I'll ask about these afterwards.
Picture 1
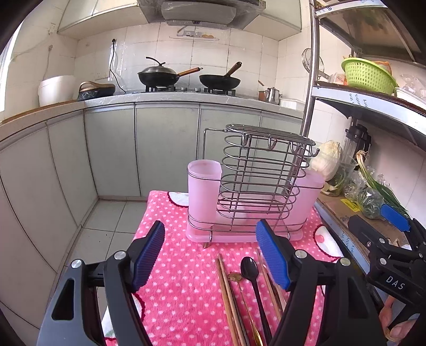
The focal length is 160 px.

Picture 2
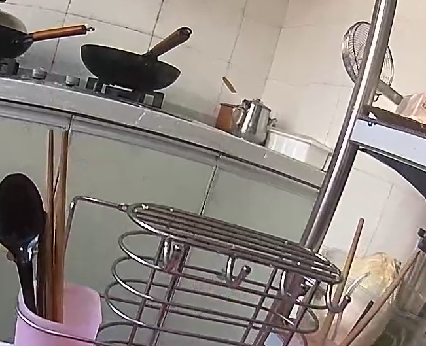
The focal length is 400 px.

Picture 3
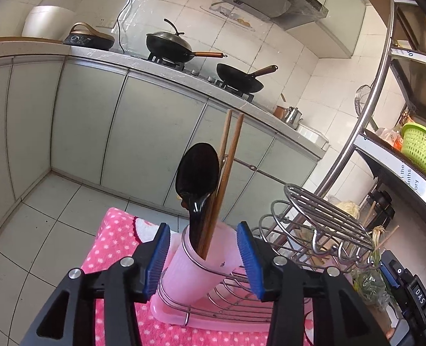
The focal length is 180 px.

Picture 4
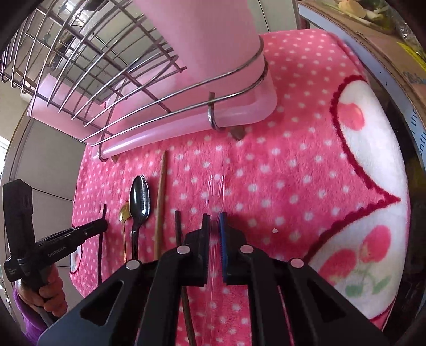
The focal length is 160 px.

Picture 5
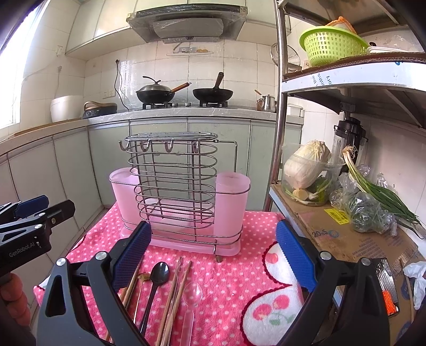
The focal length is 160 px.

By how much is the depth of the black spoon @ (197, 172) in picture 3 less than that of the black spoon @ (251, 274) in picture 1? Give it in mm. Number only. 122
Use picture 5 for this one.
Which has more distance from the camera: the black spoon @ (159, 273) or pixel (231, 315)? black spoon @ (159, 273)
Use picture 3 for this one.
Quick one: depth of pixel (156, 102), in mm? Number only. 762
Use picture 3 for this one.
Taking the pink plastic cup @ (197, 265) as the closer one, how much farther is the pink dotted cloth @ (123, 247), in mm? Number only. 123
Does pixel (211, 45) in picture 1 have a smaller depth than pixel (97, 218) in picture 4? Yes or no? No
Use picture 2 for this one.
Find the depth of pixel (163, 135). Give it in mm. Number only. 1018
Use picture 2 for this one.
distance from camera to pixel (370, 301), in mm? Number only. 545
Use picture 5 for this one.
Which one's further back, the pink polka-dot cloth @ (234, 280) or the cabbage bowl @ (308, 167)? cabbage bowl
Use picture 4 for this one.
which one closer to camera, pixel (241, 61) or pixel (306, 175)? pixel (241, 61)
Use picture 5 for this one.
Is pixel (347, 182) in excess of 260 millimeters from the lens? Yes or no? Yes
